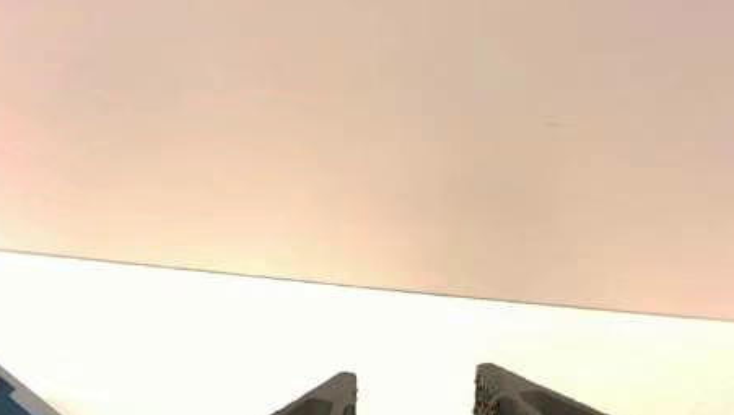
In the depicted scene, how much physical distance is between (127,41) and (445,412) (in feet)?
1.06

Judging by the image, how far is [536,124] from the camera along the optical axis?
45.1 centimetres

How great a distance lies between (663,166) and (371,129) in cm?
19.4

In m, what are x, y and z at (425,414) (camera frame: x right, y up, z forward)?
(0.041, -0.145, 0.473)

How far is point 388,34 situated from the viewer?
42.5 centimetres

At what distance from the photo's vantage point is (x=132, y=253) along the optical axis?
570 millimetres

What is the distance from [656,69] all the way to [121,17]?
32.5 centimetres

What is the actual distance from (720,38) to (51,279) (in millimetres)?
511

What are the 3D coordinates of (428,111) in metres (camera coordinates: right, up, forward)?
(0.040, 0.061, 0.454)

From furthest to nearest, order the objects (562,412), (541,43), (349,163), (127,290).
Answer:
(127,290) > (349,163) > (541,43) > (562,412)

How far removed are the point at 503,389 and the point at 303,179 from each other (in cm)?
39.0

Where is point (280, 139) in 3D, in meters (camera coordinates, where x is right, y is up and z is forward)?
(-0.059, 0.046, 0.481)

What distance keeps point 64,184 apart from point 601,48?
0.39 meters

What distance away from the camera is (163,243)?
560mm

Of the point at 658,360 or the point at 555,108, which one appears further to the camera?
the point at 658,360

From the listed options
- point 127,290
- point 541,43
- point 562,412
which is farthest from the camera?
point 127,290

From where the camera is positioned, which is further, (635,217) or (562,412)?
(635,217)

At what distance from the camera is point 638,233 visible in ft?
1.63

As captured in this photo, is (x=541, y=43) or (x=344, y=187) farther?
(x=344, y=187)

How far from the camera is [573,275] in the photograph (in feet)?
1.74

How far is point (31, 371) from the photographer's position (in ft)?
1.62

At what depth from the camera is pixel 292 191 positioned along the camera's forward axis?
0.51 m

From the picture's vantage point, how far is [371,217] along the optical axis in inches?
20.28
